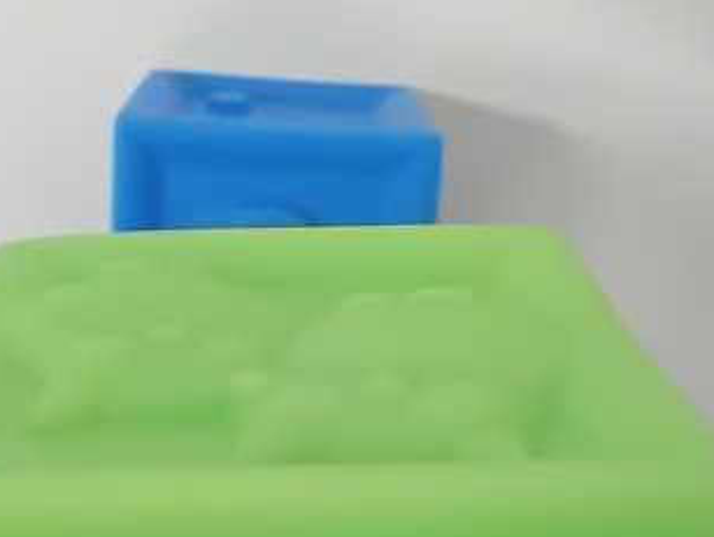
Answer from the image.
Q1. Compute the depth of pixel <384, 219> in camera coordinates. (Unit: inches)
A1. About 7.7 in.

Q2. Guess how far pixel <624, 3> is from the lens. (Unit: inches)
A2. It's about 9.3 in away.

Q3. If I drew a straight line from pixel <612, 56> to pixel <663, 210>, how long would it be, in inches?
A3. About 1.4 in, straight-line.

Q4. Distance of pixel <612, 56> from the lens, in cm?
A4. It's about 24.0 cm away.

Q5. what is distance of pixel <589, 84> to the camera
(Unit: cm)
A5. Roughly 24.1 cm from the viewpoint.

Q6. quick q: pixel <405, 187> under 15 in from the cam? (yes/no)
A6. yes

